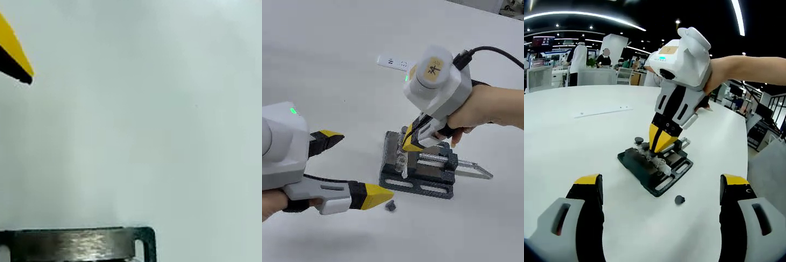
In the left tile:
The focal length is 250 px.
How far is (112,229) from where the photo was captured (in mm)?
152

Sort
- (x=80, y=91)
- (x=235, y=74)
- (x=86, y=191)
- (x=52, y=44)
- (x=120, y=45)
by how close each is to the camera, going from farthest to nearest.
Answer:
(x=235, y=74) > (x=120, y=45) > (x=52, y=44) > (x=80, y=91) > (x=86, y=191)

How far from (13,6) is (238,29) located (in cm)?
38.4

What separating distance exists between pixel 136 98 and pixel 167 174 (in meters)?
0.084

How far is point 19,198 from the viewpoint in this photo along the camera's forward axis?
0.180 metres

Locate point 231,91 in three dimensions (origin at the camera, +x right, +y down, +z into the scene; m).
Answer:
(0.138, -0.054, 0.311)

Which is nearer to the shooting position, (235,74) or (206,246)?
(206,246)

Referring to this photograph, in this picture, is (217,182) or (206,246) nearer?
(206,246)

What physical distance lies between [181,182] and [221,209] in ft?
0.175

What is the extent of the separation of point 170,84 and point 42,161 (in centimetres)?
16.8

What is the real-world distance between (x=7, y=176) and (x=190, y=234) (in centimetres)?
17.2

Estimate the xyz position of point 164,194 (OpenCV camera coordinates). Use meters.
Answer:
(0.032, 0.056, 0.218)

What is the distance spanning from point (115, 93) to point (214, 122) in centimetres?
11.8

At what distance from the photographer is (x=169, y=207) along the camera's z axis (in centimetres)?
21.4

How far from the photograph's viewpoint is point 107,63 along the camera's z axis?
0.897 ft

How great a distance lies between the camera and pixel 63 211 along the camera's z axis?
0.611 feet

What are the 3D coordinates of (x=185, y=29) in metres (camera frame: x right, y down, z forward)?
(0.092, -0.152, 0.351)

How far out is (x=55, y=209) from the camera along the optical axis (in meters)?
0.185

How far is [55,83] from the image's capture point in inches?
9.56

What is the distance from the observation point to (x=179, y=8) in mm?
381

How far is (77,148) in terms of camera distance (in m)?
0.215

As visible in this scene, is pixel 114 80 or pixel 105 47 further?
pixel 105 47

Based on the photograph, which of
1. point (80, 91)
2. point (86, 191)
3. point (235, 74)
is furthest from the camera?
point (235, 74)
